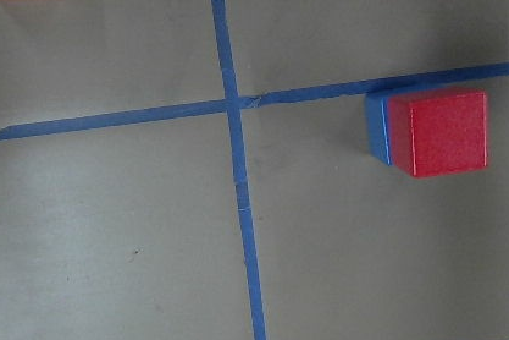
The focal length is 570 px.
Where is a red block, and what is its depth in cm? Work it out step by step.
Location: (438, 129)
Opposite edges: (390, 137), (486, 126)
Apparent size = √((486 - 390)² + (137 - 126)²) = 97 px
Physical size ≈ 6.0 cm
Distance = focal length · physical size / apparent size = 570 · 6.0 / 97 = 35.3 cm
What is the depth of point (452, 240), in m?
0.478
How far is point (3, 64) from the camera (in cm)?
42.8
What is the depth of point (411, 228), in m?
0.474
